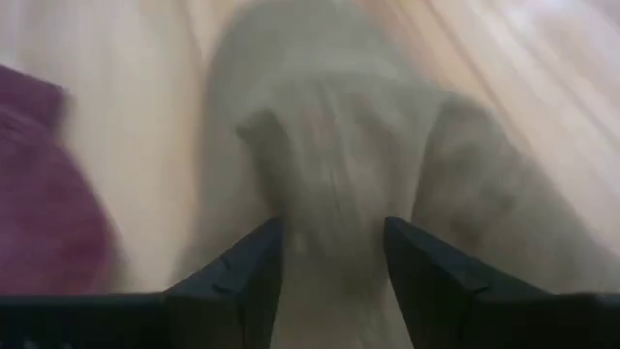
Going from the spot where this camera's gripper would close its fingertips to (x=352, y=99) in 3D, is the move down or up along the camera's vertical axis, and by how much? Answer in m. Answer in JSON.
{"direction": "up", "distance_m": 0.047}

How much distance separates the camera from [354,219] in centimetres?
11.0

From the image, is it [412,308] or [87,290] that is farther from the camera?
[87,290]

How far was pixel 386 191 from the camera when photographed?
0.364 feet

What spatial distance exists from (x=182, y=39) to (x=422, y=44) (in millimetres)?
173

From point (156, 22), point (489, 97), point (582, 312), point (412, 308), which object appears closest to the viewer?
point (582, 312)

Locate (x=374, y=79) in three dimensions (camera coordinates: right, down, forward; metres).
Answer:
(0.026, -0.038, 0.122)

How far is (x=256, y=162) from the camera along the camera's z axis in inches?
4.73

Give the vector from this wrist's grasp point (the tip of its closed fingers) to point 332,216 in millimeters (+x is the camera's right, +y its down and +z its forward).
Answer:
(-2, -5, 1)

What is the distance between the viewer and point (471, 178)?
0.378 feet

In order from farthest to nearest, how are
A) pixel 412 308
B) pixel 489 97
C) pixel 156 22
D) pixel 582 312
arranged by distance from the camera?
1. pixel 156 22
2. pixel 489 97
3. pixel 412 308
4. pixel 582 312

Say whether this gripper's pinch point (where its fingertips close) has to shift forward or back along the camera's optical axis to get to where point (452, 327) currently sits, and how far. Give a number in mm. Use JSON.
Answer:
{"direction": "back", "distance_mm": 42}

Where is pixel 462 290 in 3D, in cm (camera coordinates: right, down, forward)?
(3.1, 2.3, 6.3)

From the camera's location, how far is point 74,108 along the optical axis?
8.68 inches

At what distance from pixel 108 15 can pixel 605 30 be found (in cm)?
35.7

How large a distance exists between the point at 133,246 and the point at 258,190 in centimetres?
9.9

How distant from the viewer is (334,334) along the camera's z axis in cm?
12.3

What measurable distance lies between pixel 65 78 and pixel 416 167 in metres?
0.262

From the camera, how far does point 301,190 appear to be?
0.363 ft

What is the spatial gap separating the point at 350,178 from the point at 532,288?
6.1 cm

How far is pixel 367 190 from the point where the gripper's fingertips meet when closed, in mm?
17

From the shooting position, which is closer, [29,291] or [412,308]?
[412,308]

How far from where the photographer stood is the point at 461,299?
2.50 inches

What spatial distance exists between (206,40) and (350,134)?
17.0 centimetres

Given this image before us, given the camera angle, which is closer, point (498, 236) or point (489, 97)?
point (498, 236)

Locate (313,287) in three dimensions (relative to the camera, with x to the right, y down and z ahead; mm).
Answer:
(2, 42, 118)

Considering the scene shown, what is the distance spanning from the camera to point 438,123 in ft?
0.383
